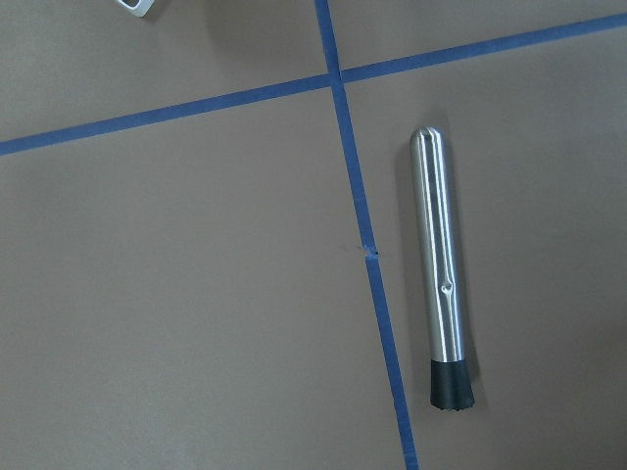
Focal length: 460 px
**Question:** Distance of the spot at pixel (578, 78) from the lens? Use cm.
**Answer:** 34.3

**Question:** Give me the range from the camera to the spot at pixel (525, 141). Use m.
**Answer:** 0.347

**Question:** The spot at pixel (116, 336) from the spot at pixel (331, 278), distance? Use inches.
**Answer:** 6.9

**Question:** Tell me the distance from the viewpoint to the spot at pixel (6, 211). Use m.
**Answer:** 0.355

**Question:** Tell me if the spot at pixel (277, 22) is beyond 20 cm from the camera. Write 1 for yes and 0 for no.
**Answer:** 1

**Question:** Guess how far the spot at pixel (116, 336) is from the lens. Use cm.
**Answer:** 36.0

